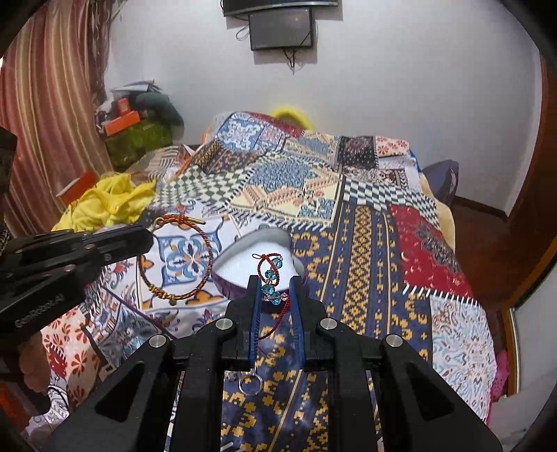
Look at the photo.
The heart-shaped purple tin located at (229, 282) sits 20 cm from the camera.
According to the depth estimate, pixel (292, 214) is 32 cm from the camera.
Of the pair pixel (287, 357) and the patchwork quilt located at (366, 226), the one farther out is the patchwork quilt located at (366, 226).
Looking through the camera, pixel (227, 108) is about 139 cm away.
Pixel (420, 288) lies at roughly 19 cm from the camera.
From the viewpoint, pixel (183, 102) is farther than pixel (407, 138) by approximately 28 cm.
